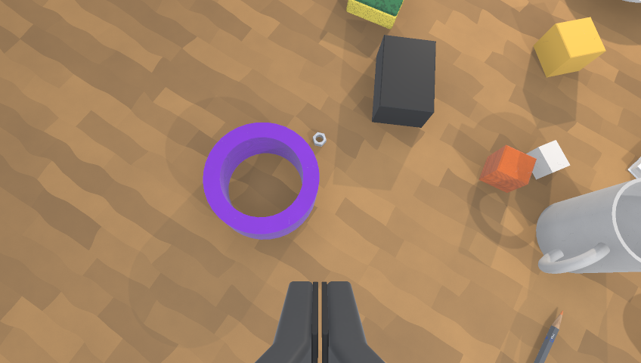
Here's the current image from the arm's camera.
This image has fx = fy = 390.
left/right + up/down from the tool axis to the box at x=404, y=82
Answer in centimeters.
8.6 cm to the right, 6.4 cm up
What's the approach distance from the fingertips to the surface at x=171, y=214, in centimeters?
25.7 cm
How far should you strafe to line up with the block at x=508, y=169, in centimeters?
18.4 cm to the right
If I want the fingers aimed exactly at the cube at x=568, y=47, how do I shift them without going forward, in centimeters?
26.6 cm to the right, 9.9 cm up
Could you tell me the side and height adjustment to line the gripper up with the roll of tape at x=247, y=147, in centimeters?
7.2 cm to the left, 0.1 cm up
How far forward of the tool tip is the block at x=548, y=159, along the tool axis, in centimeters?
28.0 cm
